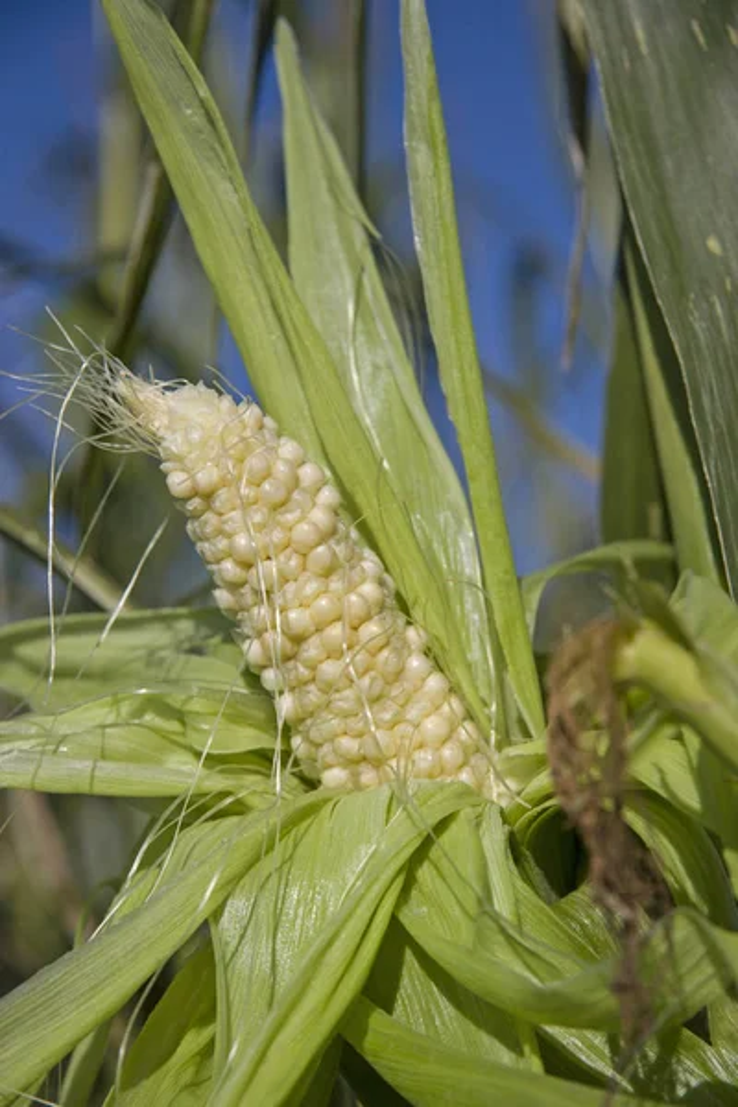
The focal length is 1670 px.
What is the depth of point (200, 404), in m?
0.383
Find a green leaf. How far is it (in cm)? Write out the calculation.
Position in the image: (377, 366)
Endpoints: (277, 34), (488, 703)
Size in the image = √((488 − 277)² + (703 − 34)²) = 701 px
Actual size ≈ 18.0 cm
Distance = focal length × actual size ÷ size in the image = 1670 × 18.0 ÷ 701 = 42.9 cm
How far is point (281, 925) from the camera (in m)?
0.350
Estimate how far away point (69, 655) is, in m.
0.440
